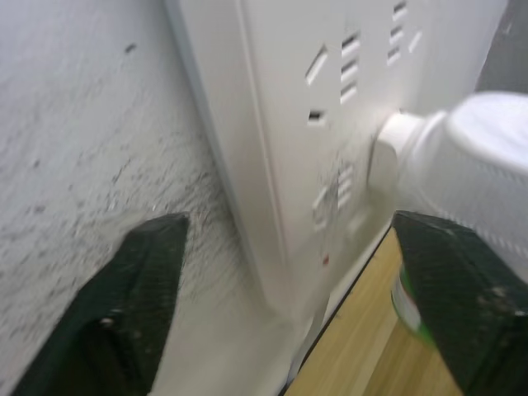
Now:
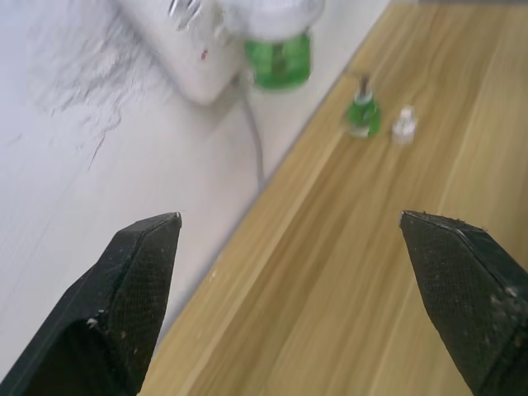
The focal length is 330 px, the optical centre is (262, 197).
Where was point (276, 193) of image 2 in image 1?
[313, 369]
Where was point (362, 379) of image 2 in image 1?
out of view
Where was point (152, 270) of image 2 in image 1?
on the gripper
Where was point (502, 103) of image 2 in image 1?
out of view
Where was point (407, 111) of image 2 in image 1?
hidden
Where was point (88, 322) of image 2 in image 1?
on the gripper
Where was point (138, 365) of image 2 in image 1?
on the gripper
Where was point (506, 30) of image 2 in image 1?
out of view
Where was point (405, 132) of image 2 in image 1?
hidden
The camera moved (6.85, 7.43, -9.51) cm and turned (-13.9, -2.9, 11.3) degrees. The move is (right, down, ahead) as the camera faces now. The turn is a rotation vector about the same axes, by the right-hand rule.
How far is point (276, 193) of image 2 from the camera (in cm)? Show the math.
Match in image 1: (313, 369)
Lens distortion: small
Corrected for the turn = (313, 369) rotated by (13.9, 2.9, -11.3) degrees = (348, 265)
Parallax in x = 348 - 276 = 72 px
Pixels from centre = 348 - 262 = 86 px
Depth = (focal length · move right - pixels from centre · move ahead) / parallax = (330 · 6.85 - 86 · (-9.51)) / 72 = (2260.5 - (-817.86)) / 72 = 3078.36 / 72 = 42.8 cm
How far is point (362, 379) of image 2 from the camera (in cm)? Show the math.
Match in image 1: out of view, so can't triangulate
Estimated depth ≈ 28.8 cm
